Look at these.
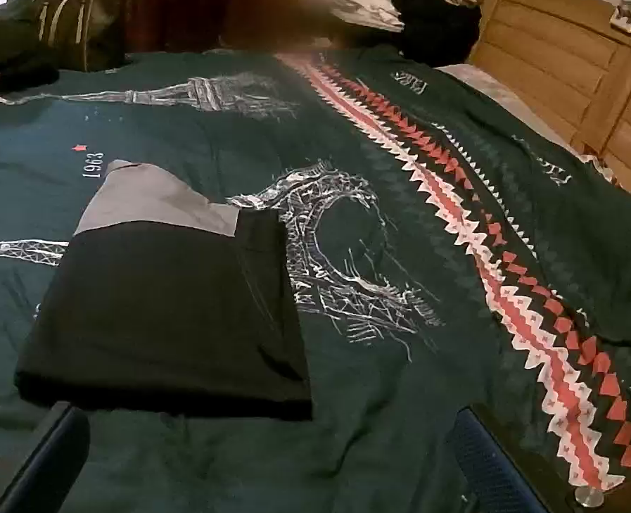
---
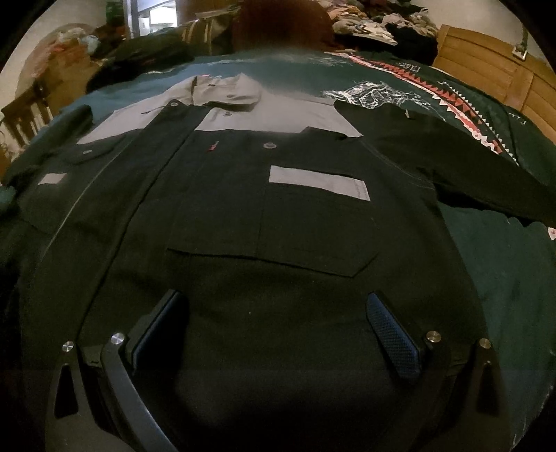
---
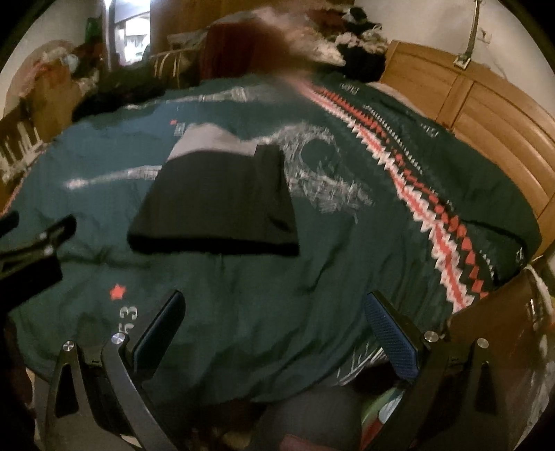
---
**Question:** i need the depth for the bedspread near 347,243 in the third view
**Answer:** The depth is 31.8 centimeters.

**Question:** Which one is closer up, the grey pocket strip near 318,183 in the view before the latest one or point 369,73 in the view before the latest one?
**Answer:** That would be the grey pocket strip near 318,183 in the view before the latest one.

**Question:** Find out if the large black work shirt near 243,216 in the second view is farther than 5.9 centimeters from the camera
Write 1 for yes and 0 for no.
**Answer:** 1

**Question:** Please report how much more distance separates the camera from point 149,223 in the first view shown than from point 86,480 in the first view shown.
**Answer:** It's 19.7 centimeters farther away.

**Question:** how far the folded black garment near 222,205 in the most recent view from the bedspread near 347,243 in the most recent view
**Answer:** Estimated: 20.0 centimeters.

